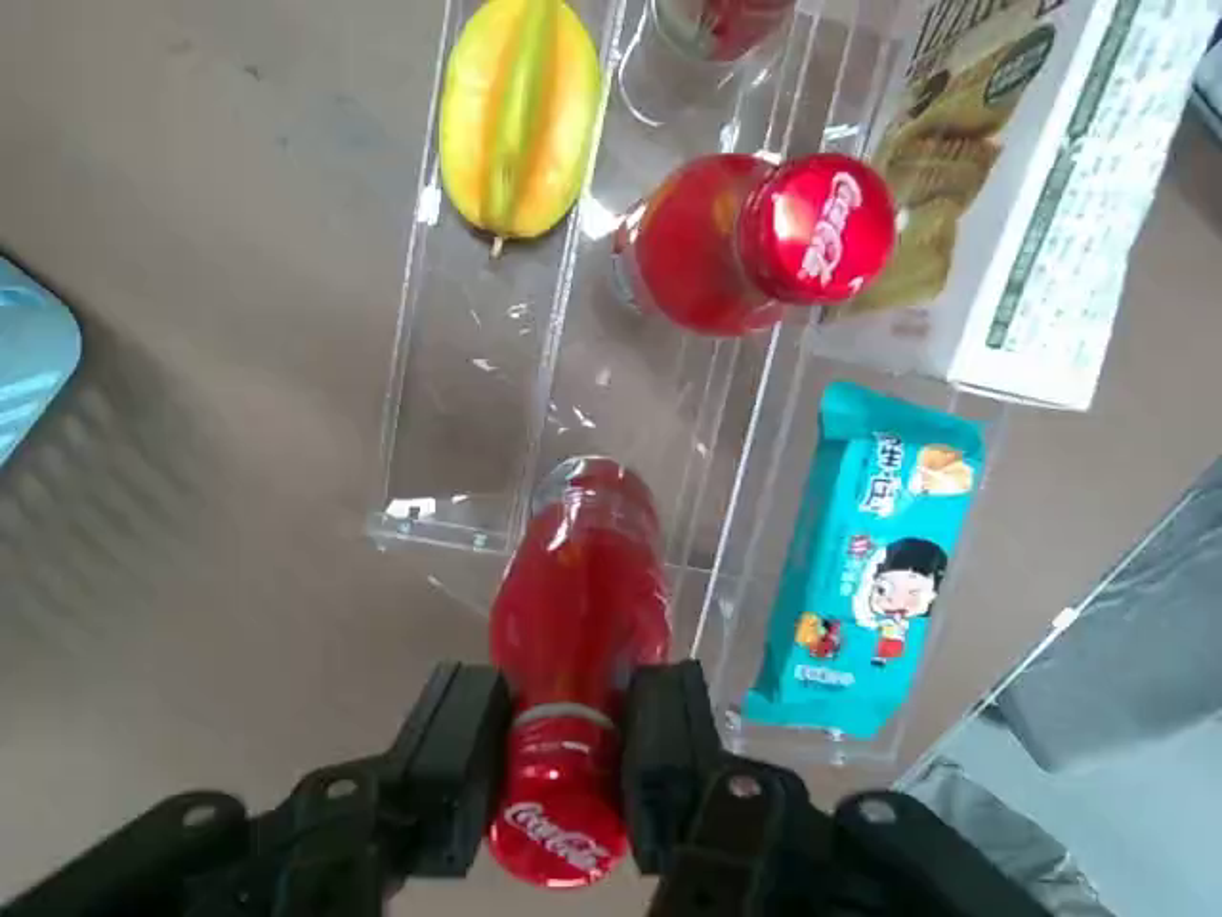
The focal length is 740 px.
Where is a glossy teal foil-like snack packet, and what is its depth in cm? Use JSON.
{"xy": [852, 579], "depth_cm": 23.7}
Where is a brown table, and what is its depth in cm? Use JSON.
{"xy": [172, 289], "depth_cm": 36.9}
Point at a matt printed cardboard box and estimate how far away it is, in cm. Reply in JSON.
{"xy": [1041, 190], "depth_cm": 15.2}
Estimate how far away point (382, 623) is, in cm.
42.2
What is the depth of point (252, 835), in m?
0.09
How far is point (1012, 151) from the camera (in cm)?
15.8
